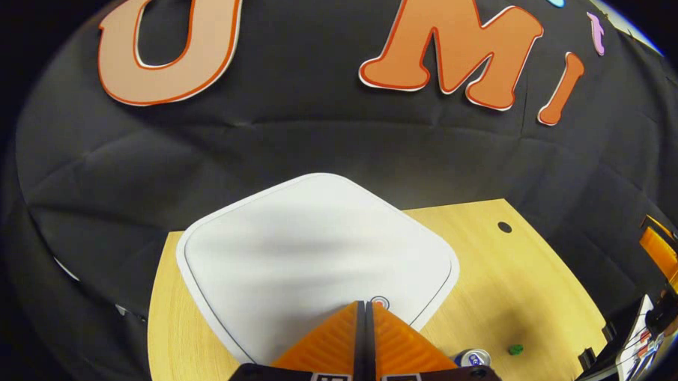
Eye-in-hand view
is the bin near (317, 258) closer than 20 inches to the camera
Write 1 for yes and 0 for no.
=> 1
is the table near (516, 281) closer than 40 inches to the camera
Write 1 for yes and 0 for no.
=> 1
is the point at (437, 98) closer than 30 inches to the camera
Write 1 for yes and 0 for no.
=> 1
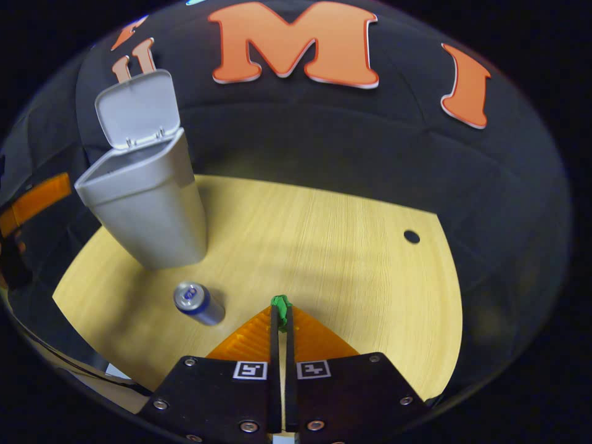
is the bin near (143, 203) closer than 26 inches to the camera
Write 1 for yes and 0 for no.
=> 1
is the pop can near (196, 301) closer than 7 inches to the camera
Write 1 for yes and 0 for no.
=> 0
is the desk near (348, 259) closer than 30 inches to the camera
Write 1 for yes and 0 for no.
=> 1
